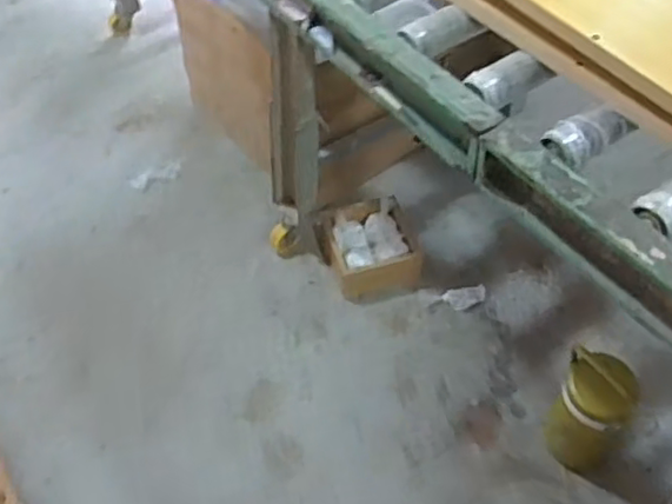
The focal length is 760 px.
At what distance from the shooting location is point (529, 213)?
3.308 ft

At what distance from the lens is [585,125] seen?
3.181ft

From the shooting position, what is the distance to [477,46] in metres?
1.692

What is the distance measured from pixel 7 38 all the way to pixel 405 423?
164.0cm

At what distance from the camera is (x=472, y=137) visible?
997mm

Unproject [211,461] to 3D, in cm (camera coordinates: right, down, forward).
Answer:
(-22.9, 38.0, 148.7)

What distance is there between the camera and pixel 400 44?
1.097m

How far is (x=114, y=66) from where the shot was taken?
7.209 feet

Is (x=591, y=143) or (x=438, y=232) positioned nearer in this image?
(x=591, y=143)

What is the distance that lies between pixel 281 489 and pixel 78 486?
367 millimetres

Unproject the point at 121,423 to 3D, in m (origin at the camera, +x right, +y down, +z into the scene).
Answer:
(-0.412, 0.322, 1.542)

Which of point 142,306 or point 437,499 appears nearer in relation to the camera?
point 437,499

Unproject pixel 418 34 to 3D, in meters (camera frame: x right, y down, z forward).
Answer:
(0.125, -0.329, 1.113)

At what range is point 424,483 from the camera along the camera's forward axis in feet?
4.800

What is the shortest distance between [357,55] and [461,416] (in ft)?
2.434

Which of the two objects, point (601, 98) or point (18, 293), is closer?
point (601, 98)

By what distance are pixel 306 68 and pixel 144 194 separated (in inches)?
27.89

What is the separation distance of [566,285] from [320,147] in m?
0.614

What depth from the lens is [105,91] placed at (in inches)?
84.52

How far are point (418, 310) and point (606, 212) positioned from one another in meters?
0.831

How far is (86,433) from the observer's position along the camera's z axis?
1.529m

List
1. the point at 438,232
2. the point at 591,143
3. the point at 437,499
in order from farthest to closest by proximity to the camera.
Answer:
the point at 438,232 > the point at 437,499 > the point at 591,143

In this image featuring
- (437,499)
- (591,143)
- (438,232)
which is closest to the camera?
(591,143)
